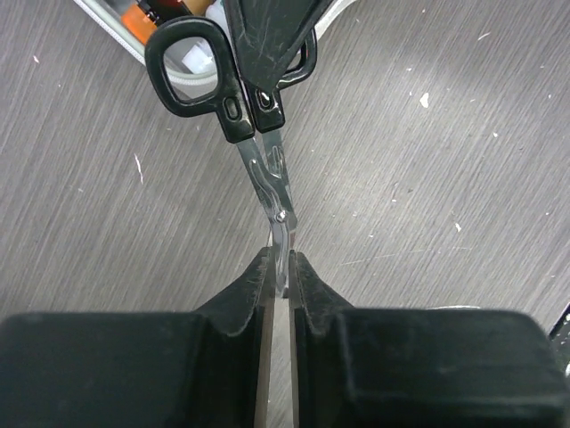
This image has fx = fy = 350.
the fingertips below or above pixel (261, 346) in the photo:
above
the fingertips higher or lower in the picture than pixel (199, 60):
lower
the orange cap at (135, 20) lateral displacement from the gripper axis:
10cm to the left
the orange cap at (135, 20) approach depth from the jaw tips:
17cm
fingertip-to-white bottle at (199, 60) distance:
16cm
